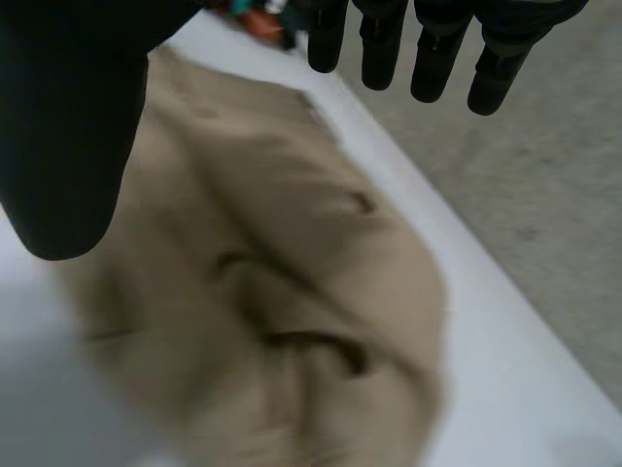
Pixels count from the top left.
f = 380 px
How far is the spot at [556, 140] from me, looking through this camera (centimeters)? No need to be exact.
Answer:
61 centimeters
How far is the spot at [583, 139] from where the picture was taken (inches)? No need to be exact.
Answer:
23 inches
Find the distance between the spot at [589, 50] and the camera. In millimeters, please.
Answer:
582 millimeters
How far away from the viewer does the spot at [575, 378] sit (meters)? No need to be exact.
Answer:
0.54 meters
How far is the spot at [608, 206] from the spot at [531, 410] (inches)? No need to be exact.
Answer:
15 inches
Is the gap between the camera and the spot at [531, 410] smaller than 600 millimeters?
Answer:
yes
